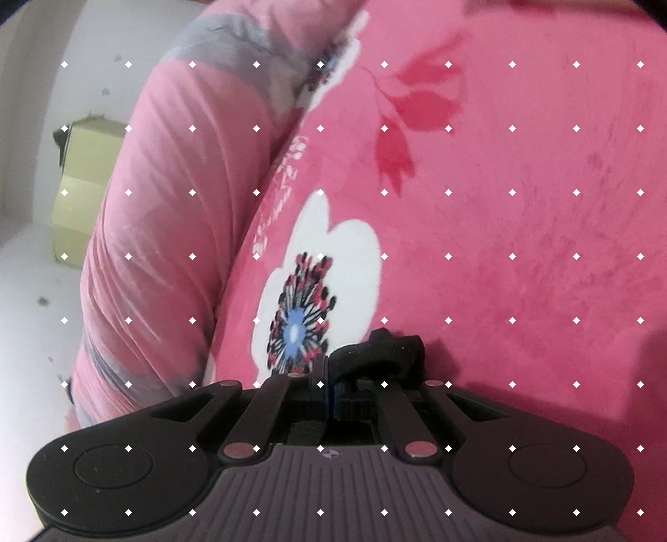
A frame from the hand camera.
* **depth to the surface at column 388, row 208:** 19.8 centimeters
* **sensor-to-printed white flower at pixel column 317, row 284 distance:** 25.8 centimeters
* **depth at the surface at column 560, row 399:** 7.7 centimeters
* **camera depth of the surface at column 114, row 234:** 40.5 centimeters
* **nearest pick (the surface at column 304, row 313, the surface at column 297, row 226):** The surface at column 304, row 313
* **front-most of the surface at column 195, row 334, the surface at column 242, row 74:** The surface at column 242, row 74
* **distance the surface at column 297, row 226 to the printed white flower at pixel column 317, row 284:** 10.0 centimeters
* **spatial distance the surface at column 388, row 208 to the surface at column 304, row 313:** 11.7 centimeters
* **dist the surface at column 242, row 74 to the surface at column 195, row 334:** 46.3 centimeters
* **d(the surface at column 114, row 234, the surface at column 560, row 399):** 54.5 centimeters
